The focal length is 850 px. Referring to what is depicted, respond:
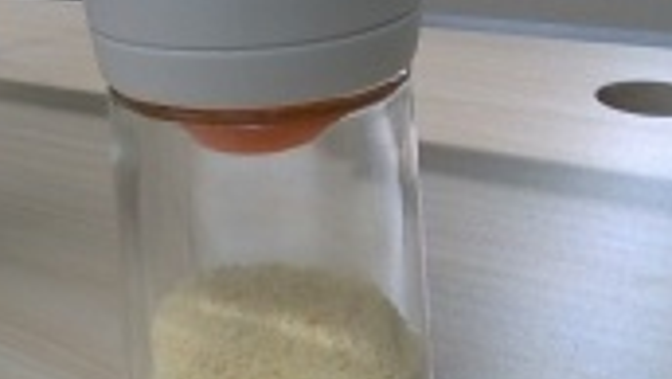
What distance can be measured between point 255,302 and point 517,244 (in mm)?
161

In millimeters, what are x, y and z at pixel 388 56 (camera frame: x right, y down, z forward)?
(7, -20, 128)

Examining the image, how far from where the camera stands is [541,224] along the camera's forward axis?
29.7 centimetres

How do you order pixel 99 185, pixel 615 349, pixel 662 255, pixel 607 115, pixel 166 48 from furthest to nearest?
pixel 607 115
pixel 99 185
pixel 662 255
pixel 615 349
pixel 166 48

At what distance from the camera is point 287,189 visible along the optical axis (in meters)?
0.13

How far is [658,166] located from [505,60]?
0.460 feet

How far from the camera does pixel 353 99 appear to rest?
5.13 inches

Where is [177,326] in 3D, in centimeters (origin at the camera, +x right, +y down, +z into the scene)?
(-2.8, 2.4, 14.7)

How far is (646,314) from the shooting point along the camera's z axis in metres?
0.25

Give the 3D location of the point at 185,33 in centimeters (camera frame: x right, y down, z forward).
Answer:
(-2.1, -2.2, 11.7)

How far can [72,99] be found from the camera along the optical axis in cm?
42.2

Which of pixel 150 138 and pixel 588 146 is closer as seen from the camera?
pixel 150 138

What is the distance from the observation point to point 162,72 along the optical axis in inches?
4.77

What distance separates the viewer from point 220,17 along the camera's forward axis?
4.52 inches

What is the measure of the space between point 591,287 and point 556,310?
1.7 cm

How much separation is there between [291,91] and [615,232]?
0.20m

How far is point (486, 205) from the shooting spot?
31.1cm

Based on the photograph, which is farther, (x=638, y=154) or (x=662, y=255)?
(x=638, y=154)

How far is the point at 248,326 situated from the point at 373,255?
0.02 meters

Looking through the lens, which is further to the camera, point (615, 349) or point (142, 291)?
point (615, 349)

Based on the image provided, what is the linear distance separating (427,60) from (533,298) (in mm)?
231

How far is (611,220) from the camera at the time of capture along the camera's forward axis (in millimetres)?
300

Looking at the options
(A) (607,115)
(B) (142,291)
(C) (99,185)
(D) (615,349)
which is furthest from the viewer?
(A) (607,115)
